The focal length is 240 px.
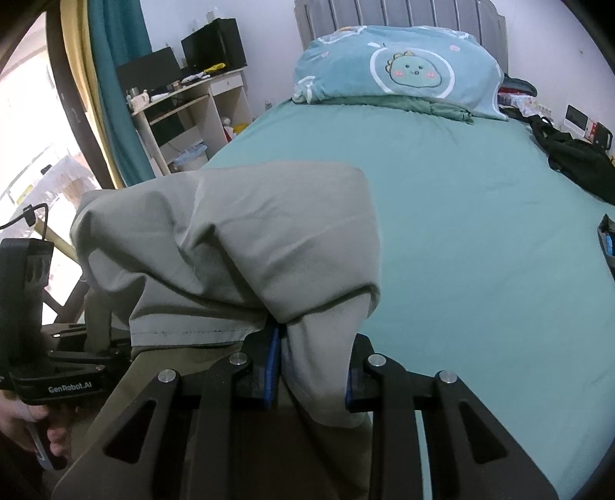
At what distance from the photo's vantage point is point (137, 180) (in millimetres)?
1051

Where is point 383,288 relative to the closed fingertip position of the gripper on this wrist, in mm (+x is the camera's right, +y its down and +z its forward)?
(77, -2, 106)

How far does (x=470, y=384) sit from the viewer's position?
14.9cm

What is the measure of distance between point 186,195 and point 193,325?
71 millimetres

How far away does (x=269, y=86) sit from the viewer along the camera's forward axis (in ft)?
4.855

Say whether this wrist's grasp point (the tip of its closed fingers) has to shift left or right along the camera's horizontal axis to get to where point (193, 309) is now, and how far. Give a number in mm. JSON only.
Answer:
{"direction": "left", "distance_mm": 64}

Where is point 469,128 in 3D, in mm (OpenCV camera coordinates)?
(499, -389, 527)

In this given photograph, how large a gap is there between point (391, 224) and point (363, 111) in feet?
1.909

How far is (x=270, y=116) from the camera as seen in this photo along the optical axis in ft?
2.566

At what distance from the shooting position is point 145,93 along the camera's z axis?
0.794 meters

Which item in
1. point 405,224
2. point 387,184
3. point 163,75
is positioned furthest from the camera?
point 163,75

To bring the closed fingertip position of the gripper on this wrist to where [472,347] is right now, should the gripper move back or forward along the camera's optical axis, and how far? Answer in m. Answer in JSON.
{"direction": "forward", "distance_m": 0.041}

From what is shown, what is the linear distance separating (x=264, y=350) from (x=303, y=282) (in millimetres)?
31

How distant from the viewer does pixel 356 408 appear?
6.3 centimetres

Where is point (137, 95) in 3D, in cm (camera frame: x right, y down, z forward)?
(-92.9, -86.4, 81.4)

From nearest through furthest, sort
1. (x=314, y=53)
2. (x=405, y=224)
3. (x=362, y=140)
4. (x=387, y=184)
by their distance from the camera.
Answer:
1. (x=405, y=224)
2. (x=387, y=184)
3. (x=362, y=140)
4. (x=314, y=53)

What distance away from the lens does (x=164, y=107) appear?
3.356 ft

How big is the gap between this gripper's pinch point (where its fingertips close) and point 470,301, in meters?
0.184

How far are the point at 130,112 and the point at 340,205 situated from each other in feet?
4.619

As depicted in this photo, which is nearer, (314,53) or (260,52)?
(314,53)

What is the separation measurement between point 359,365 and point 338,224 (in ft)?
0.191

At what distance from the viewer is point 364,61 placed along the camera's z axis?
667mm

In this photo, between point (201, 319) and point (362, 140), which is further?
point (362, 140)

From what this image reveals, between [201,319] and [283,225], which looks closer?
[283,225]

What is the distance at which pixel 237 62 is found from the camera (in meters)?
1.167

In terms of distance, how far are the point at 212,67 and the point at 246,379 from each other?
1711mm

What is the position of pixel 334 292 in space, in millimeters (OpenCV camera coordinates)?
(11, 15, 93)
